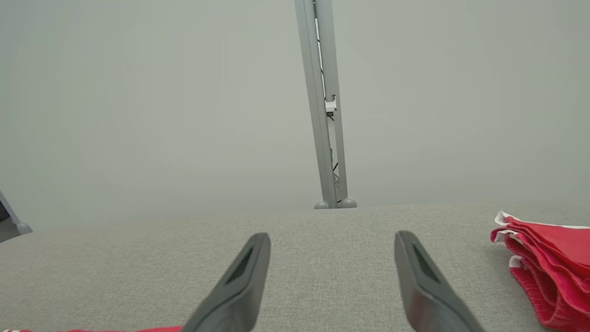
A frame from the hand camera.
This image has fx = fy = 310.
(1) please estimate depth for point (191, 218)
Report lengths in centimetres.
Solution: 55.6
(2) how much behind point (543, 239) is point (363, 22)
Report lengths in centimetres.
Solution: 42.4
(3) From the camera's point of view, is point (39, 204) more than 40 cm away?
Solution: yes
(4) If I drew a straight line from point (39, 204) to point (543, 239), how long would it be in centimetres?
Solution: 124.8
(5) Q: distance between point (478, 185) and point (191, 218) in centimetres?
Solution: 65.7
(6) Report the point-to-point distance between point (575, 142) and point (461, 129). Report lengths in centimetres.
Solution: 26.3
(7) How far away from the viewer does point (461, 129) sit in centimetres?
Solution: 69.2
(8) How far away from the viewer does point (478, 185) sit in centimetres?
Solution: 72.4
